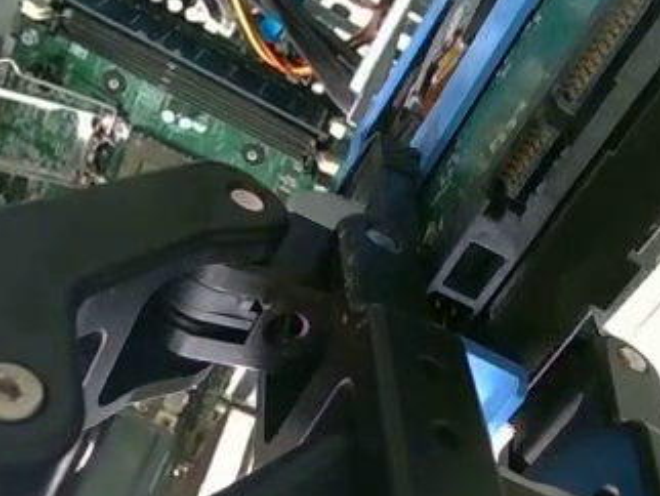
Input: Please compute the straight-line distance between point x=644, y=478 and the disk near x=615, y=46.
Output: I'd say 5.9 centimeters.
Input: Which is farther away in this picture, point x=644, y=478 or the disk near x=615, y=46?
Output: It would be the disk near x=615, y=46.
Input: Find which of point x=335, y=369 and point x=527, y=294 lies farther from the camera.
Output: That would be point x=527, y=294.
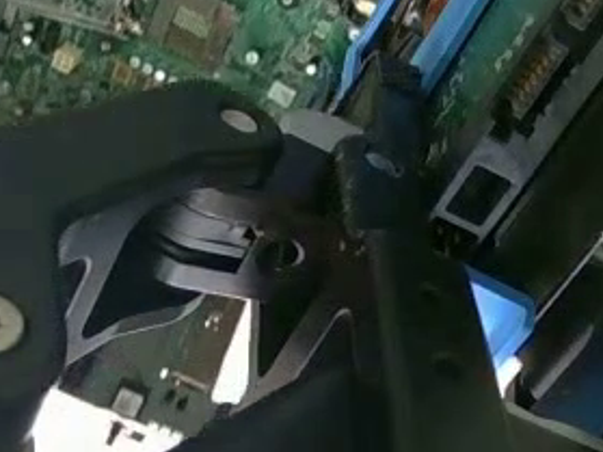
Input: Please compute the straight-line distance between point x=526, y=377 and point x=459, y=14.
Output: I'd say 6.5 centimeters.
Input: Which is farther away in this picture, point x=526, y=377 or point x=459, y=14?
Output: It would be point x=459, y=14.
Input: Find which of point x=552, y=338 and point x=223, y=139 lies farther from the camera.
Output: That would be point x=552, y=338.
